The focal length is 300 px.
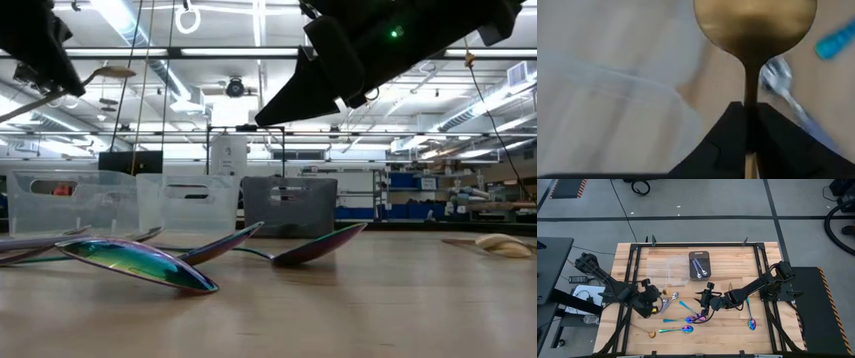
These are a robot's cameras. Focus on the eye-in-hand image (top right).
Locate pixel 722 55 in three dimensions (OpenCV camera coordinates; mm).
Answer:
(27, -35, 295)

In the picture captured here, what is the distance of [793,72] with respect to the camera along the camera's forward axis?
269 mm

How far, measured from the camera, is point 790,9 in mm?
92

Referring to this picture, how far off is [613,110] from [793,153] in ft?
0.879

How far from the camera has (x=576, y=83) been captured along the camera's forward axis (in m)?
0.336

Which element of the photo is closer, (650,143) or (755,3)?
(755,3)

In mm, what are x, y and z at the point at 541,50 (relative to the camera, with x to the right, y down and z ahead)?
(-180, -47, 365)

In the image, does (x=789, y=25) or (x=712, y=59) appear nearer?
(x=789, y=25)

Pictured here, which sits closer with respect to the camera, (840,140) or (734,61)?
(840,140)

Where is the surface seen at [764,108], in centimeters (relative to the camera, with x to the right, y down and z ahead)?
(2.3, 0.6, 9.7)

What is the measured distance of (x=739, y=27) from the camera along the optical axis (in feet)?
0.313

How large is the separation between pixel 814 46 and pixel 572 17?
28.2cm

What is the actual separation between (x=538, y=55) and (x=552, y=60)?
0.077 ft

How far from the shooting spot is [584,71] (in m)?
0.337

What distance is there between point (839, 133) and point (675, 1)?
0.713ft

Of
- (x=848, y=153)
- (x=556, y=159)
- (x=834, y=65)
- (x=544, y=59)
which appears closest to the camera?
(x=848, y=153)

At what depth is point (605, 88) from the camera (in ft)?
1.062

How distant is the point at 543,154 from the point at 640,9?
18.3 centimetres

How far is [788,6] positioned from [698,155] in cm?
5.6

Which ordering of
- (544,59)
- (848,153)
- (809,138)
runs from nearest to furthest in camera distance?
(809,138) < (848,153) < (544,59)

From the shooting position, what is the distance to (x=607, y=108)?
1.036ft

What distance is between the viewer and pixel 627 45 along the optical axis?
0.331 m

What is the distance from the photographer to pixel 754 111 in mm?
97
